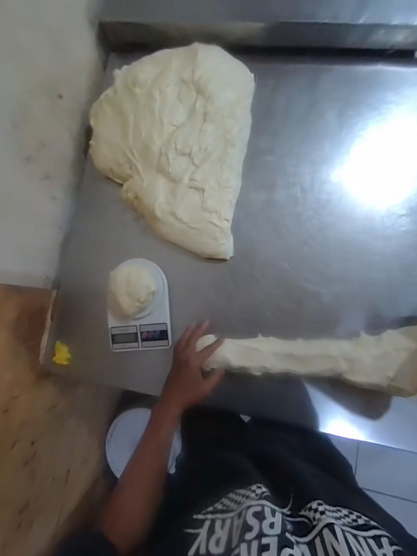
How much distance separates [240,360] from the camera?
57.9 centimetres

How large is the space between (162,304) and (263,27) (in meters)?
0.71

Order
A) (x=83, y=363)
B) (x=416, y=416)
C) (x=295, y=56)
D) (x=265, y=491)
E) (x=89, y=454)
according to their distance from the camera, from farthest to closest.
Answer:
1. (x=89, y=454)
2. (x=83, y=363)
3. (x=295, y=56)
4. (x=416, y=416)
5. (x=265, y=491)

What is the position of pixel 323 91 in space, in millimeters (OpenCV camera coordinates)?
(281, -456, 670)

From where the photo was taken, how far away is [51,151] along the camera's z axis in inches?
26.90

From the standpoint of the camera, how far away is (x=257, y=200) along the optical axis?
26.48 inches

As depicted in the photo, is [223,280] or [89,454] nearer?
[223,280]

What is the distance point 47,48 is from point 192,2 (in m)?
0.37

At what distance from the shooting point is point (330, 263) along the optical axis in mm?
638

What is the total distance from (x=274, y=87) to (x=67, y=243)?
68.3 centimetres

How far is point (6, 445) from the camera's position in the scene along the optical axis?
639mm

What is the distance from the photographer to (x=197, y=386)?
0.54 m

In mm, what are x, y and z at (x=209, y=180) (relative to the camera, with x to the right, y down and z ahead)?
(2, -223, 627)

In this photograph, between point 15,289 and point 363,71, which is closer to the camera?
point 15,289

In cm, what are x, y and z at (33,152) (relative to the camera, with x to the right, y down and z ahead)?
(-41.6, -29.8, 65.2)

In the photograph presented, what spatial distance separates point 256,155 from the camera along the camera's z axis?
68.4cm

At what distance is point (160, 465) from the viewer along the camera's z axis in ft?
1.54

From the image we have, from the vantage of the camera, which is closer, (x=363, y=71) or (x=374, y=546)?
(x=374, y=546)

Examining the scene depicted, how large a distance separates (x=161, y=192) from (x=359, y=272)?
49.3 cm

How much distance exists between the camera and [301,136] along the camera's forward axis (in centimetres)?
67.3

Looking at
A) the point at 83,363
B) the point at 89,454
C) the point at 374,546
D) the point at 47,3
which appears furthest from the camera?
the point at 89,454

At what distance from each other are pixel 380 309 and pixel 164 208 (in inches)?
21.42

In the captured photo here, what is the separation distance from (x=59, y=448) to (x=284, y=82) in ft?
4.01
